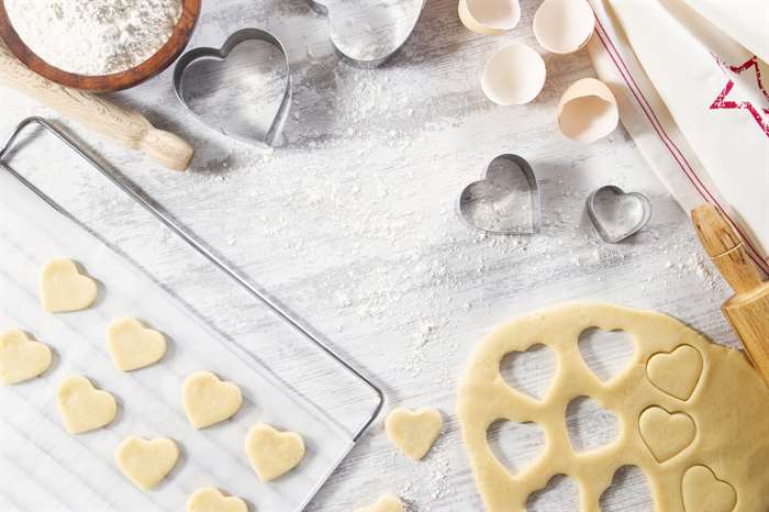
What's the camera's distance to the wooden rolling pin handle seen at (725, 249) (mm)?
The wooden rolling pin handle seen at (725, 249) sits about 774 millimeters away.
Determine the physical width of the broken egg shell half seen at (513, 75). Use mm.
It's about 46 millimeters across.
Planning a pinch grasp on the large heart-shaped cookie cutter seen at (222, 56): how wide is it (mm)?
Close to 78 millimeters.
